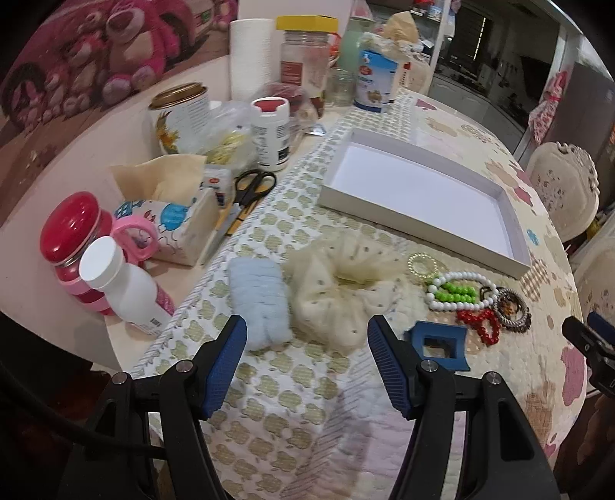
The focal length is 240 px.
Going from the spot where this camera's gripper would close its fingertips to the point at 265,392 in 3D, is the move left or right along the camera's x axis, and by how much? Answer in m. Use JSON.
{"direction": "left", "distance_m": 0.035}

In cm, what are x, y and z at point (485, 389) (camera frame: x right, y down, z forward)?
(6.2, 4.6, 5.5)

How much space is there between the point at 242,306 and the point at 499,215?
0.464 meters

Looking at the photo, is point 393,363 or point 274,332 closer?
point 393,363

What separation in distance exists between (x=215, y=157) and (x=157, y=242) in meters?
0.151

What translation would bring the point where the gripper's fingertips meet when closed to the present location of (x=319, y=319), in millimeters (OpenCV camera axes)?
(10, 13, 55)

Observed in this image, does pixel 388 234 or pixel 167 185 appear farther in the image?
pixel 388 234

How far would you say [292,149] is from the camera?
0.378 metres

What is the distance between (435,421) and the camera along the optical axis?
0.048 meters

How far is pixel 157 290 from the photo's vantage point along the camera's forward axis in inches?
7.03

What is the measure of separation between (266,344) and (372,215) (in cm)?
19.5

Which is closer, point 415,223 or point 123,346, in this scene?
point 123,346

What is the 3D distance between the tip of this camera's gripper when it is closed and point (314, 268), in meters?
0.073

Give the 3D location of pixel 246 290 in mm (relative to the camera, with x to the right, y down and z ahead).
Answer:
(-51, 26, 191)

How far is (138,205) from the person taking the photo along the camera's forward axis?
22.2 centimetres

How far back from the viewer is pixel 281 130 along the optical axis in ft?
0.959

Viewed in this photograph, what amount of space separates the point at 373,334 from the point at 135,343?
0.233 meters

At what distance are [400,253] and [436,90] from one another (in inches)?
131.76

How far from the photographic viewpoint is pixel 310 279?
19.4 cm

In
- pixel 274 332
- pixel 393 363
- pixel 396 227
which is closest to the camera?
pixel 393 363

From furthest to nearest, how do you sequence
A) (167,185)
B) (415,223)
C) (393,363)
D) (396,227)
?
(396,227) > (415,223) > (167,185) > (393,363)

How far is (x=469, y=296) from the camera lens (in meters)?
0.232

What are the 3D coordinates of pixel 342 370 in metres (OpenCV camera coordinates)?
(0.031, 0.099, 0.193)

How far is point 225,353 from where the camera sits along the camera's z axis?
8.6cm

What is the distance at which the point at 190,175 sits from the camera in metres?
0.223

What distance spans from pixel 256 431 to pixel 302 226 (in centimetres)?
22.3

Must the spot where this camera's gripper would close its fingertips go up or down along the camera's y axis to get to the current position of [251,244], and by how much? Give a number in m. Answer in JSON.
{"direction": "up", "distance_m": 0.051}
